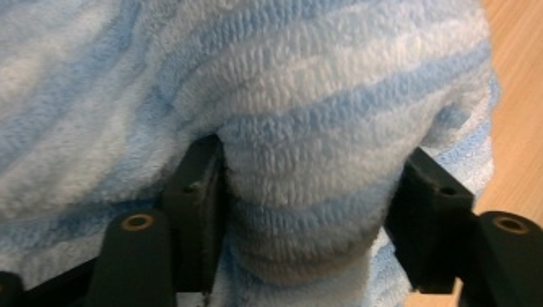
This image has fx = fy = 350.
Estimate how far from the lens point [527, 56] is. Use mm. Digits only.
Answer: 199
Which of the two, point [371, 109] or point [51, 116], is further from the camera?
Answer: point [51, 116]
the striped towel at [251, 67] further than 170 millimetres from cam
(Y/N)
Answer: N
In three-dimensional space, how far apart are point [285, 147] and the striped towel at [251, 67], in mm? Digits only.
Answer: 18
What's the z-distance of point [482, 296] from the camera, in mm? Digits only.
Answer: 63
